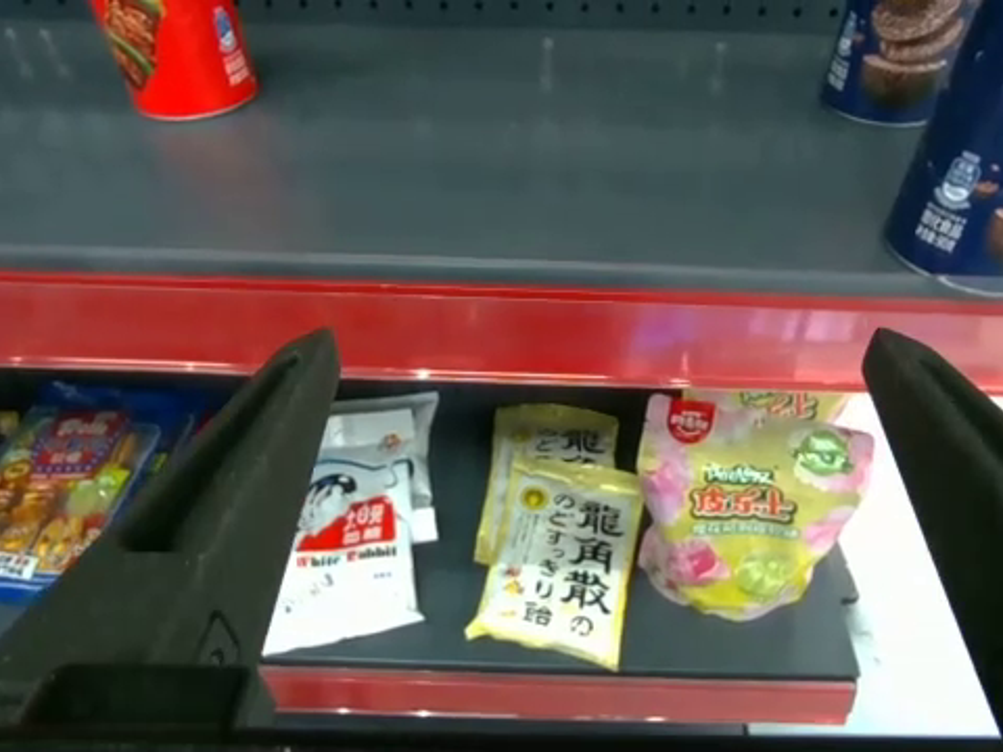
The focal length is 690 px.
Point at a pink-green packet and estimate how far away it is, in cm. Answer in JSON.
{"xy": [747, 502], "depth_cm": 54.0}
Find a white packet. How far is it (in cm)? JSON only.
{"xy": [358, 521], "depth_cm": 62.8}
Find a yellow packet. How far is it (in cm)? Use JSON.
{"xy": [558, 531], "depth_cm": 64.2}
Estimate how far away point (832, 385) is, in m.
0.284
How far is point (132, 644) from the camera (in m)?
0.066
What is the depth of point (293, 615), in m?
0.589
